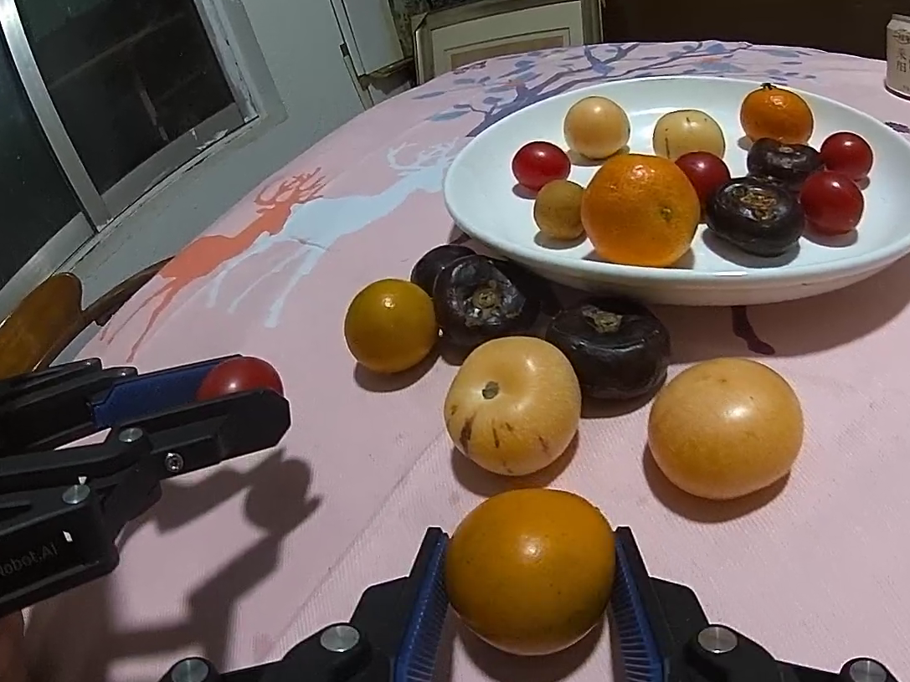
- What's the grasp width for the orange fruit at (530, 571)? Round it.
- 4 centimetres.
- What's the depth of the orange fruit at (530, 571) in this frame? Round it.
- 10 centimetres.
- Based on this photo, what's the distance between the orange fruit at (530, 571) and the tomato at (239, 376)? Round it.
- 11 centimetres.
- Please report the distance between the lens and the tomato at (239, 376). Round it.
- 14 centimetres.
